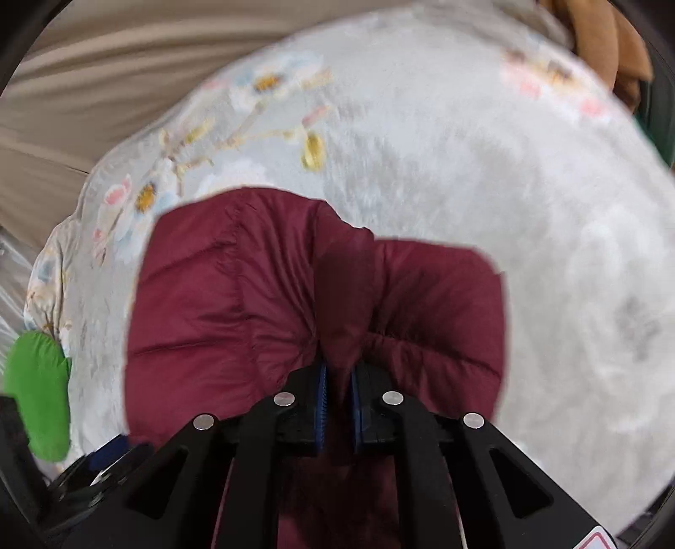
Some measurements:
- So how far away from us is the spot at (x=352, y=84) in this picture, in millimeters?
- Approximately 254 millimeters
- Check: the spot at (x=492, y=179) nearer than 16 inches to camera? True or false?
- True
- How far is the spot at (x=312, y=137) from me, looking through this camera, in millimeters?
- Approximately 252 millimeters
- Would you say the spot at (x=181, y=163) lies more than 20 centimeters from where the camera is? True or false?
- True
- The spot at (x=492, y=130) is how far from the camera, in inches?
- Approximately 7.2 inches
